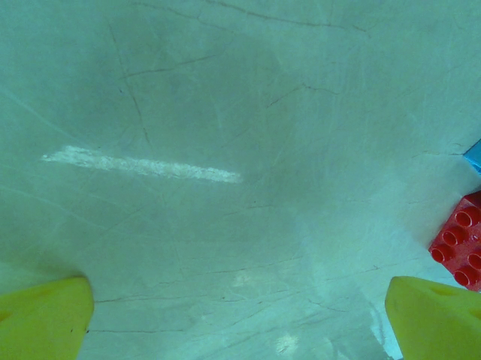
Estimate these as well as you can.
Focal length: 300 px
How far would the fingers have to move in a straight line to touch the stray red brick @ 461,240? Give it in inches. 5.5 inches
